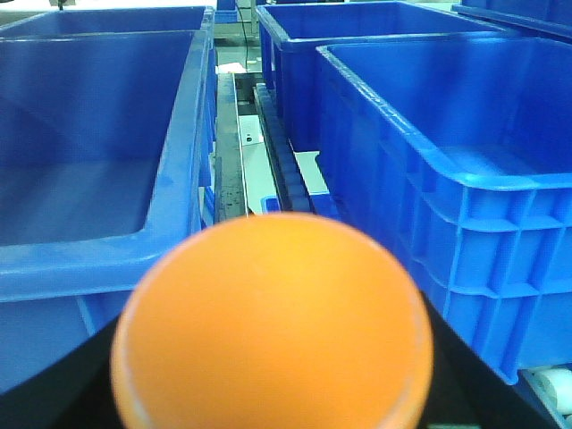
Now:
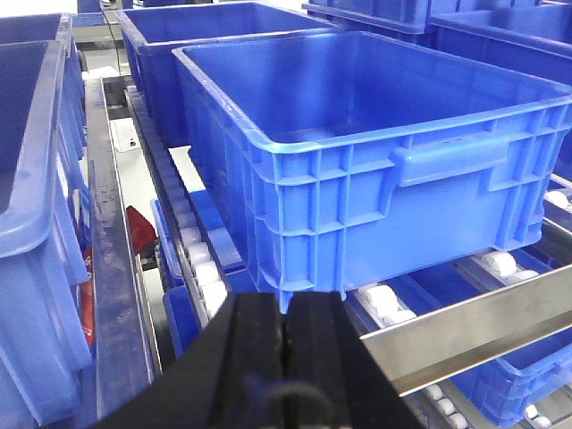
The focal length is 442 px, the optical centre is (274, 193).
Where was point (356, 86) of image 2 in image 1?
[522, 102]
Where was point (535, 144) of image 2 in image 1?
out of view
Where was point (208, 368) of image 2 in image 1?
on the gripper
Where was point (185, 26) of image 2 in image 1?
[322, 23]
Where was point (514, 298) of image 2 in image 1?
out of view
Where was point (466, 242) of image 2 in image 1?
out of view
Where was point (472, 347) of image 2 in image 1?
out of view
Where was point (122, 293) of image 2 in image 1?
hidden
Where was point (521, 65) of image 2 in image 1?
out of view
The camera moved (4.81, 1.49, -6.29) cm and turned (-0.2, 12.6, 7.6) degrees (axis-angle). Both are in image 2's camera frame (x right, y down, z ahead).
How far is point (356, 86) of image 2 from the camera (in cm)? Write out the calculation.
In image 1: (522, 102)
Lens distortion: small
Corrected for the turn = (522, 102) rotated by (0.2, -12.6, -7.6) degrees = (394, 85)
Disparity in x = 394 - 356 = 38 px
Pixels from centre = 394 - 274 = 120 px
Depth = (focal length × move right - pixels from centre × move ahead) / disparity = (442 × 4.81 - 120 × (-6.29)) / 38 = (2126.02 - (-754.8)) / 38 = 2880.82 / 38 = 75.8 cm
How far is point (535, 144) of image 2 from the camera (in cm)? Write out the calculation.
In image 1: out of view, so can't triangulate
Depth by eye ≈ 41.3 cm
